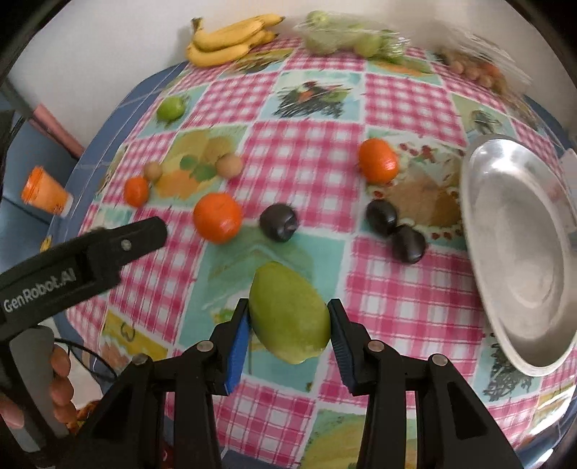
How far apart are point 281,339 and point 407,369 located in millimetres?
57

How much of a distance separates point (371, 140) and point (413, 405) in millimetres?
202

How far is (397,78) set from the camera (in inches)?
8.27

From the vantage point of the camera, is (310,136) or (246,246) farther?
(310,136)

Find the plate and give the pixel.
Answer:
(519, 253)

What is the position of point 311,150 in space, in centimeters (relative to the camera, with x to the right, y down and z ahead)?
(2.3, -9.3, 19.5)

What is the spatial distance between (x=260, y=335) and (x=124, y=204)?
10.42 inches

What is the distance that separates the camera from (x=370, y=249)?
0.512 ft

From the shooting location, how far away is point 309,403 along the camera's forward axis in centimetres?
12.7

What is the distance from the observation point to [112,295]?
19.3 centimetres

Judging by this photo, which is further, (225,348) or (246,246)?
(246,246)

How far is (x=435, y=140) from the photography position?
172mm

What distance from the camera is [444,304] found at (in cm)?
13.0

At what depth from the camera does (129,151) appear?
281 mm

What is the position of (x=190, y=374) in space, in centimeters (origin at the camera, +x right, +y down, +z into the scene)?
(-3.3, 4.3, 6.1)

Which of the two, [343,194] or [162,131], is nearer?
[343,194]

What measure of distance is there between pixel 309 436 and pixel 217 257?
0.161 m

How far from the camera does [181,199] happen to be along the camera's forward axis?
0.210 metres

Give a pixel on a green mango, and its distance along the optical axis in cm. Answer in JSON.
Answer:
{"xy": [290, 312], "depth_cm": 9.7}
